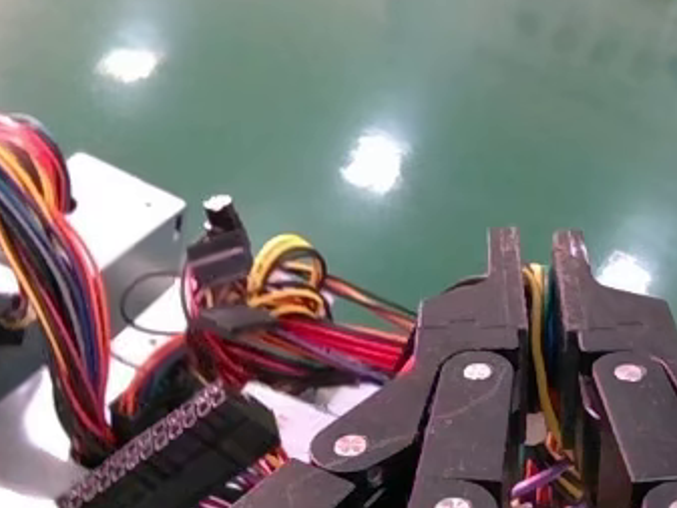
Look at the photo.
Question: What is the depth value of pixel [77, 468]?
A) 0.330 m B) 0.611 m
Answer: A) 0.330 m

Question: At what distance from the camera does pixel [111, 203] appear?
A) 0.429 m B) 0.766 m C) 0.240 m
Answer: A) 0.429 m

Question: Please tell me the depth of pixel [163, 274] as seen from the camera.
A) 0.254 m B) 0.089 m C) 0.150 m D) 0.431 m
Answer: D) 0.431 m

